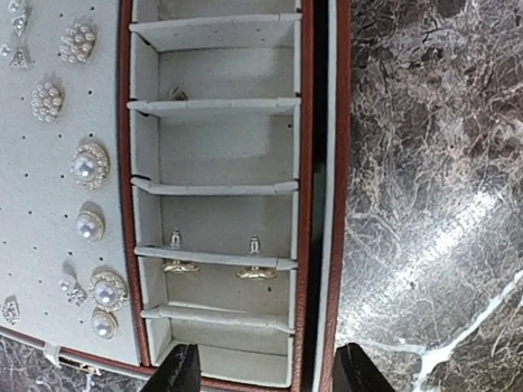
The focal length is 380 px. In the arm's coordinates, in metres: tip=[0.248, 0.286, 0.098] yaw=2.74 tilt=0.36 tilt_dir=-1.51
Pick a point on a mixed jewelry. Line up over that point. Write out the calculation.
Mixed jewelry: at (85, 164)
Where the gripper would land: (279, 319)
Error right in the image: about -0.065 m
Error up in the image: about 0.051 m
Image right, in the arm's axes = (cos(yaw), sin(yaw)) = (cos(2.74), sin(2.74)) = (-0.920, 0.391)
Image up, in the arm's axes = (-sin(yaw), cos(yaw)) = (-0.391, -0.920)
Move = error right * image right + error up * image up = -0.065 * (-0.920, 0.391) + 0.051 * (-0.391, -0.920) = (0.040, -0.072) m
New position = tip + move = (0.248, 0.286) + (0.040, -0.072) = (0.288, 0.214) m
Length of the move = sqrt(0.040^2 + (-0.072)^2) = 0.082 m
Lined up already (within 0.02 m)? 0.082 >= 0.02, so no
